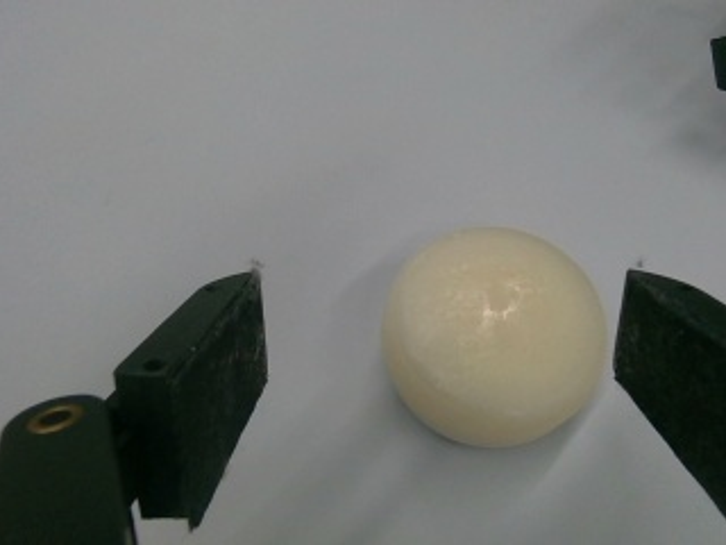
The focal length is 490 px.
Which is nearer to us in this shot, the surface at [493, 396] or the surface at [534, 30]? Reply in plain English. The surface at [493, 396], by the look of it.
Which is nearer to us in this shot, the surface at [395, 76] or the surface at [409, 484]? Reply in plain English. The surface at [409, 484], by the look of it.
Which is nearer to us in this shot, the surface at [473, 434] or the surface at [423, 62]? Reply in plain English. The surface at [473, 434], by the look of it.
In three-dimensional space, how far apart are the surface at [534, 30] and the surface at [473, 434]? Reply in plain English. The distance is about 23.6 cm.
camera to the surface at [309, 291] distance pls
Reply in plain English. The depth is 18.7 cm.
